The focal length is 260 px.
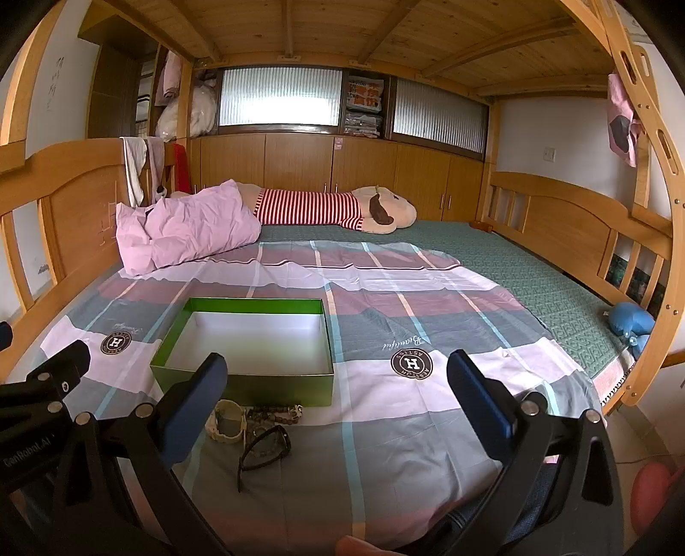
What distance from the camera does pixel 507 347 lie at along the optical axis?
495 mm

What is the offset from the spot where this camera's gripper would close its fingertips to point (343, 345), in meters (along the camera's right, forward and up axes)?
(0.008, 0.371, -0.093)

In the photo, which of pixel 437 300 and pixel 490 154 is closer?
pixel 437 300

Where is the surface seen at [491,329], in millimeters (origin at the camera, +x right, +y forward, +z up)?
(371, 557, -123)

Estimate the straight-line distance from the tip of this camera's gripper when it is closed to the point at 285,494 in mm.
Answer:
248

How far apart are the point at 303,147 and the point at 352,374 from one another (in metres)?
1.28

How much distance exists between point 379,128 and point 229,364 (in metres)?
1.68

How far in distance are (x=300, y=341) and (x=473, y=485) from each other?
396 mm

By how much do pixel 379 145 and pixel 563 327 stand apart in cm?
130.6

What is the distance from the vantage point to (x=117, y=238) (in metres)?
0.64

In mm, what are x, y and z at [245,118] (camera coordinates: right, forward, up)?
(-538, 1248, 920)

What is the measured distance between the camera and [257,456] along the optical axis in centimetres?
27.3

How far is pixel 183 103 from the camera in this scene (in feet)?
3.32

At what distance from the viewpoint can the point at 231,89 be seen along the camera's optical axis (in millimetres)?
1142

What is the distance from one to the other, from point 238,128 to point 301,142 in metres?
0.39

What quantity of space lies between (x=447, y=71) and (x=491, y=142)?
600mm

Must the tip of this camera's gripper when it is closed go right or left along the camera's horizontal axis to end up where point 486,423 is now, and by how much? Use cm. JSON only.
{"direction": "right", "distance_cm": 5.0}

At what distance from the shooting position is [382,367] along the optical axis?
450 mm

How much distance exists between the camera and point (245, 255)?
859 millimetres

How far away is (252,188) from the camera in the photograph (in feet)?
3.94

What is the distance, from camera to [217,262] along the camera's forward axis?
79.9cm

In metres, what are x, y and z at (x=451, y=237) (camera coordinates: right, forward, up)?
(0.593, 1.296, 0.216)

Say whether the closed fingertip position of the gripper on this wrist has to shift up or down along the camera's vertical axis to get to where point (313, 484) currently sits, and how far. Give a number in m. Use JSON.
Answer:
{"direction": "down", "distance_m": 0.213}

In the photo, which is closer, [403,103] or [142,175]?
[142,175]

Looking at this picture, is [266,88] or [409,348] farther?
[266,88]

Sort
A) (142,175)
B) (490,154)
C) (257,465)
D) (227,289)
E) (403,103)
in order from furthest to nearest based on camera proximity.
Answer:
(490,154)
(403,103)
(142,175)
(227,289)
(257,465)

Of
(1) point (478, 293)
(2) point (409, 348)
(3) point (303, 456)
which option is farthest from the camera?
(1) point (478, 293)
